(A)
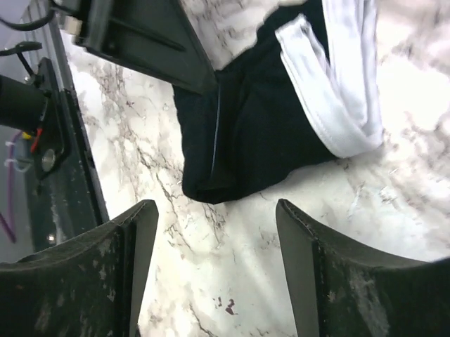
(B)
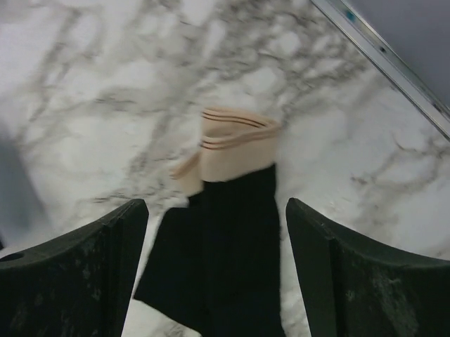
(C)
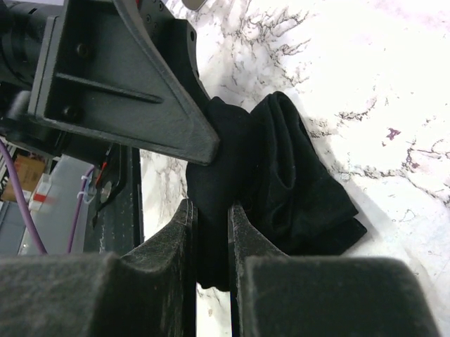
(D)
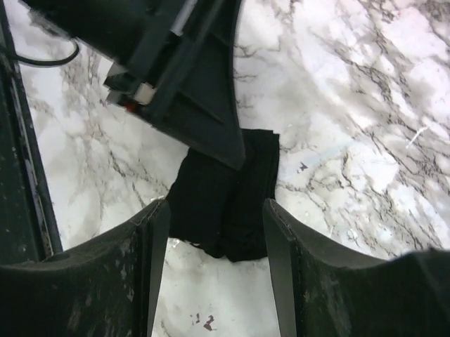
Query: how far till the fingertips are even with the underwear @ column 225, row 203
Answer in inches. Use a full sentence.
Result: The forward distance from the fingertips along the approach axis to the underwear @ column 225, row 203 is 1.1 inches.
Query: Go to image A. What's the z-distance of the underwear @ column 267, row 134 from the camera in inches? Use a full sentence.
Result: The estimated depth of the underwear @ column 267, row 134 from the camera is 6.9 inches.
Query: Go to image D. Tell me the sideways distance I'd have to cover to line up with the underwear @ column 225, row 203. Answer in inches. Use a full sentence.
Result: Measured left/right from the fingertips, the underwear @ column 225, row 203 sits 0.2 inches right.
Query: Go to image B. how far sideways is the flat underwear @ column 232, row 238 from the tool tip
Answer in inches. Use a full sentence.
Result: Relative to the jaws, the side-to-side position of the flat underwear @ column 232, row 238 is 0.4 inches right.
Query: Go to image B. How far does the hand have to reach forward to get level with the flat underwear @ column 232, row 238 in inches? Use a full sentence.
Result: Counting only the direction the gripper points, the flat underwear @ column 232, row 238 is ahead of the jaw tips by 0.9 inches.
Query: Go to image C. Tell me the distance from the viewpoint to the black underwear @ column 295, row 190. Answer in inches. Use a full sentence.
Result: Relative to the camera, the black underwear @ column 295, row 190 sits at a depth of 5.6 inches.
